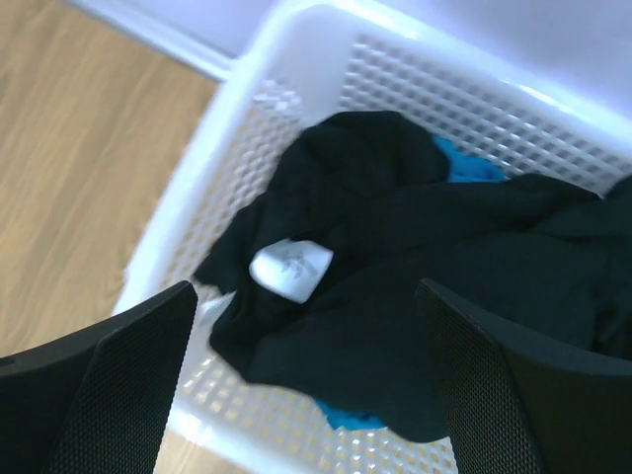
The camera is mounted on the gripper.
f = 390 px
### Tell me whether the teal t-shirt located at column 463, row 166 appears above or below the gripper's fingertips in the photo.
Above.

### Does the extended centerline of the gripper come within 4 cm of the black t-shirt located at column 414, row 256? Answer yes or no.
No.

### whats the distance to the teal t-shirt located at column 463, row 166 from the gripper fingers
19 cm.

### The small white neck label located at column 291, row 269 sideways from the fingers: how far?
1 cm to the left.

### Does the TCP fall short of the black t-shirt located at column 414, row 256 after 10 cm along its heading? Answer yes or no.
No.

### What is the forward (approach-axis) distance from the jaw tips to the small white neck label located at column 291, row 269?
7 cm.

